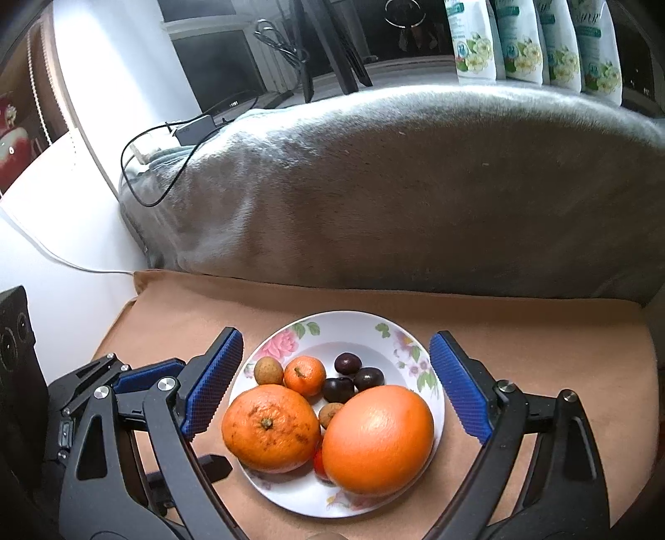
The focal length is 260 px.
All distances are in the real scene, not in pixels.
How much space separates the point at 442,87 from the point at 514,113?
4.9 cm

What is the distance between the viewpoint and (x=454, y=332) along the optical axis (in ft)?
0.656

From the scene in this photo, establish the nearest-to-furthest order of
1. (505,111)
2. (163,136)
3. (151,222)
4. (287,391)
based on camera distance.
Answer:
(505,111)
(287,391)
(163,136)
(151,222)

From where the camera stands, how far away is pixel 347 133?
15.0cm

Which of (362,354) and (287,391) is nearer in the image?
(287,391)

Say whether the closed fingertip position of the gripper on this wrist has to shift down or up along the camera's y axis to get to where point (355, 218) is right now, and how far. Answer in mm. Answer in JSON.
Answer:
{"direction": "up", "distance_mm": 70}

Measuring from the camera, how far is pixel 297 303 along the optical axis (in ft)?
0.919

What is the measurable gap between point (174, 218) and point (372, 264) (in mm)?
256

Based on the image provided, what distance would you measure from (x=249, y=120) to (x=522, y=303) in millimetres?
293

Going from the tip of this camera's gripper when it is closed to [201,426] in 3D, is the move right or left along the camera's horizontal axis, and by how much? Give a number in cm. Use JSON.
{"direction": "left", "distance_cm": 4.5}

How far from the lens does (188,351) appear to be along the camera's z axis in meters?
0.287

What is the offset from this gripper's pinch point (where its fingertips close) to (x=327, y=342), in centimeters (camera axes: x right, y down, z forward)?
(-0.8, 3.7, 9.7)

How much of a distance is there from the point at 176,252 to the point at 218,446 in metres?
0.327

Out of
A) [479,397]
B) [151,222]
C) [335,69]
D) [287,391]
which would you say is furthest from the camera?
[151,222]

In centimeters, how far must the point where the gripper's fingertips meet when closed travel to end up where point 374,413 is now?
5.0

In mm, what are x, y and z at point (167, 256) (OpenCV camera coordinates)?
(-317, -11, 413)

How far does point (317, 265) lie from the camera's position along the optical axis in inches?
9.49

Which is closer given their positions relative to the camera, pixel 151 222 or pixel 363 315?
pixel 363 315

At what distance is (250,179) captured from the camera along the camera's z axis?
0.197 metres

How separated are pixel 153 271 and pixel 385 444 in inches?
19.39

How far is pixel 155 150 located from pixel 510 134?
1.331ft

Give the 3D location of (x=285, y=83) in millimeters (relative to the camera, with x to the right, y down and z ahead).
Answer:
(-183, -673, 781)

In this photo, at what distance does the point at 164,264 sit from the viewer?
16.73 inches

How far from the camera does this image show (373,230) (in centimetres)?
19.6

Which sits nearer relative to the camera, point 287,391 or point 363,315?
point 287,391

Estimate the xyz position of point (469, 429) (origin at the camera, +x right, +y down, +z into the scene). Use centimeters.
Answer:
(4.8, 5.9, 6.6)

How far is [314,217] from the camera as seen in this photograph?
201mm
